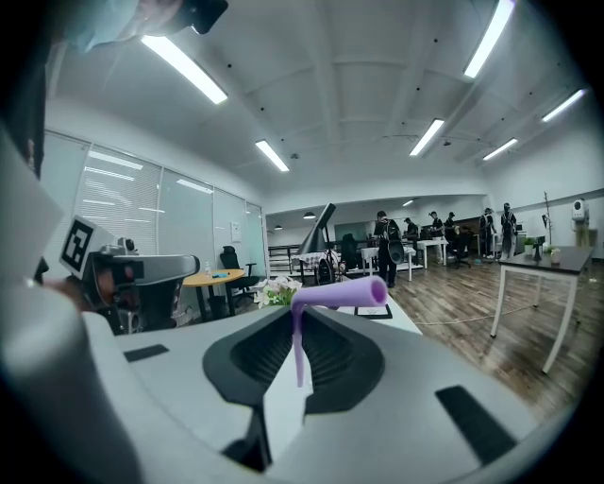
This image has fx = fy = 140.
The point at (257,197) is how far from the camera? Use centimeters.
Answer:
~424.0 cm.
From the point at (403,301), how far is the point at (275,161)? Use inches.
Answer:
~136.2 in.
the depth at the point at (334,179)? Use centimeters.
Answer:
~407.9 cm.
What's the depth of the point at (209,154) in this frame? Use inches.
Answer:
~98.6 in.
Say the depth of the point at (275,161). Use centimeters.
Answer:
~271.5 cm.
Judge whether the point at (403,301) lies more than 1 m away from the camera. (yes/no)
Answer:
Yes.
